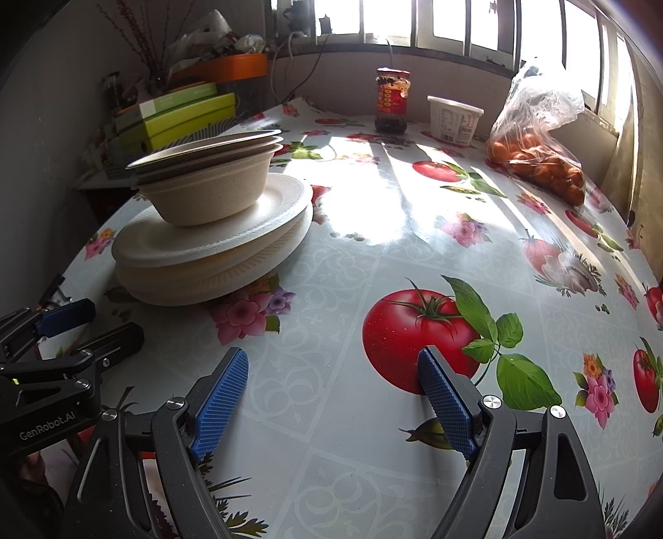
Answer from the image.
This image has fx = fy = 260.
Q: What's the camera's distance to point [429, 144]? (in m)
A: 0.389
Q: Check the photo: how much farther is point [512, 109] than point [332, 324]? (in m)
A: 0.143
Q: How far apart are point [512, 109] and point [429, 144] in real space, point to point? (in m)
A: 0.184
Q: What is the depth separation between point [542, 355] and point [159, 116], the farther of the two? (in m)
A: 0.235
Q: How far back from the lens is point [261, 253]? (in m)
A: 0.147
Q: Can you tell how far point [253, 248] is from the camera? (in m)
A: 0.140
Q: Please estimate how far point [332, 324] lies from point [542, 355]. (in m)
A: 0.134
